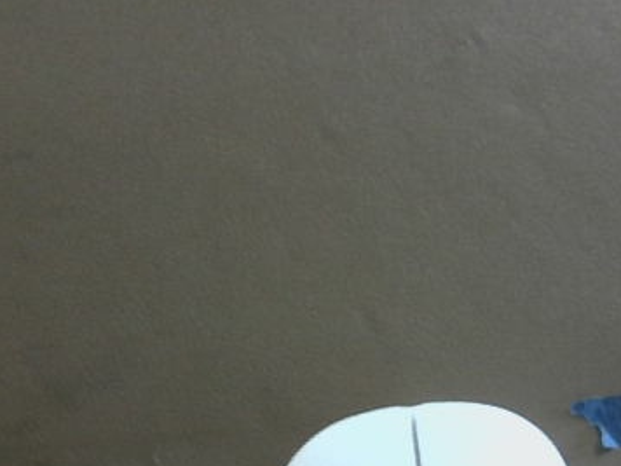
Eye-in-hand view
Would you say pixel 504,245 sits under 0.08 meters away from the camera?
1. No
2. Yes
1
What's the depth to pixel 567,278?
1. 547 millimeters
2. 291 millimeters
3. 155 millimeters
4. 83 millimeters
3
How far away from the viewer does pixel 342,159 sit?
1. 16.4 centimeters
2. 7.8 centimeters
1
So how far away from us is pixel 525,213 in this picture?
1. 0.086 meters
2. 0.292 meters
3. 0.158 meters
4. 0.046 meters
3
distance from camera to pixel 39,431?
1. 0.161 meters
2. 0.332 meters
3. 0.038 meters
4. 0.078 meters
1
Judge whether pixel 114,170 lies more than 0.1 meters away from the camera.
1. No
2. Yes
2
